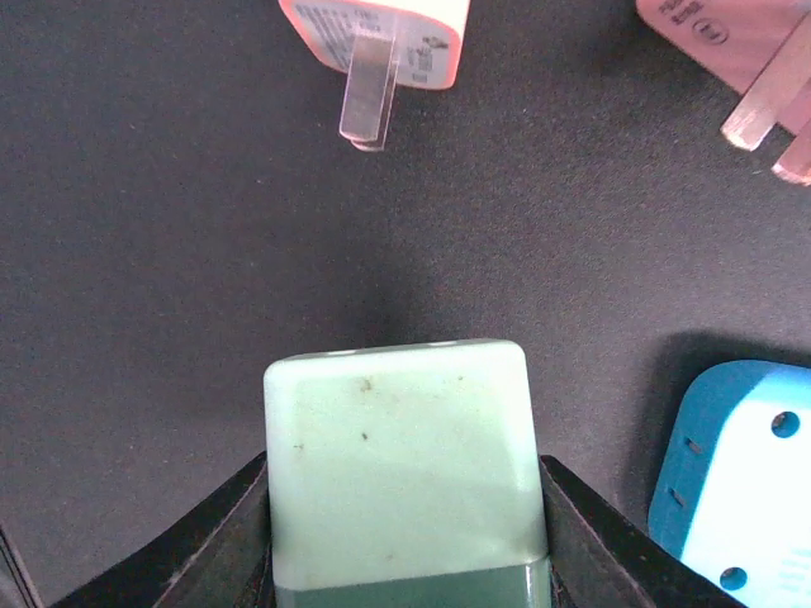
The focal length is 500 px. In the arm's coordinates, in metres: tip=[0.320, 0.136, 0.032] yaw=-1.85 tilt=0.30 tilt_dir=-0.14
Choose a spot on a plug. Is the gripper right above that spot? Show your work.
Plug: pixel (387, 43)
Where the gripper would land: (410, 479)
Error right in the image: about -0.003 m
Error up in the image: about 0.076 m
Image right, in the arm's axes = (cos(yaw), sin(yaw)) = (cos(-1.85), sin(-1.85)) = (-0.276, -0.961)
Image up, in the arm's axes = (-sin(yaw), cos(yaw)) = (0.961, -0.276)
Move = error right * image right + error up * image up = -0.003 * (-0.276, -0.961) + 0.076 * (0.961, -0.276) = (0.074, -0.018) m
Target = tip + move = (0.320, 0.136) + (0.074, -0.018) = (0.394, 0.118) m
Distance to move = sqrt(0.074^2 + (-0.018)^2) = 0.076 m
Lined up (within 0.02 m)? 0.076 >= 0.02, so no
